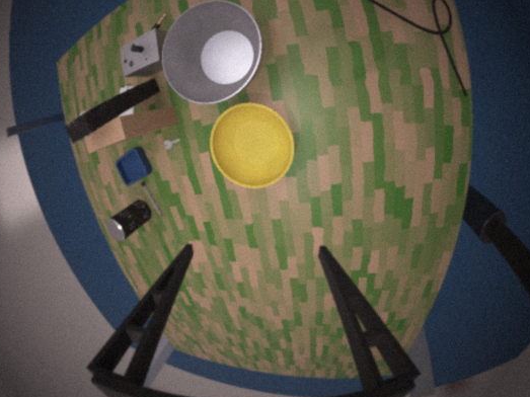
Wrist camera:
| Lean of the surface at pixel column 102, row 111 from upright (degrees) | 0 |
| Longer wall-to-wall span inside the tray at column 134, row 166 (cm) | 9.2 |
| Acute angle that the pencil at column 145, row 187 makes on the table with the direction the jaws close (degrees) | 62 |
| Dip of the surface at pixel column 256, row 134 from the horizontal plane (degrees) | 0 |
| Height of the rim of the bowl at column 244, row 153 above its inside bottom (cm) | 3.7 |
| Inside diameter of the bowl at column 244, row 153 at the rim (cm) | 14.5 |
